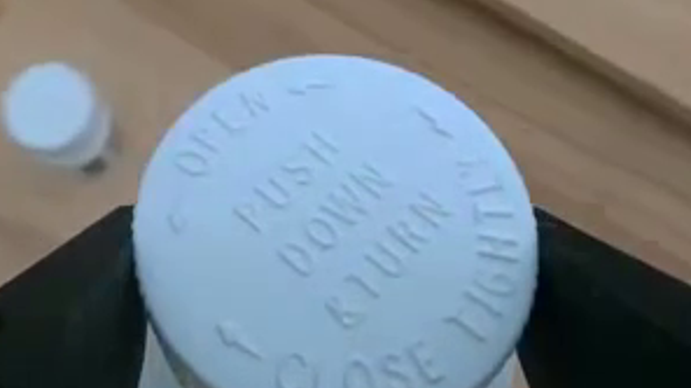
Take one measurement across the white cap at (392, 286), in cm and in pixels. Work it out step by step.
Actual span ~ 4.7 cm
Opposite edges: (141, 286), (533, 286)
Apparent span = 533 - 141 = 392 px
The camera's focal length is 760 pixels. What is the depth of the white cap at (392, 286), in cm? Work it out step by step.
Distance = focal length * actual span / apparent span = 760 * 4.7 / 392 = 9.1 cm
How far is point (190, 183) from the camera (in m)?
0.10
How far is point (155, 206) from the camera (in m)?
0.10
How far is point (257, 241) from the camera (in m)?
0.09
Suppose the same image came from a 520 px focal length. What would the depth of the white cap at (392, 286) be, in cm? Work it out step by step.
Distance = focal length * actual span / apparent span = 520 * 4.7 / 392 = 6.2 cm
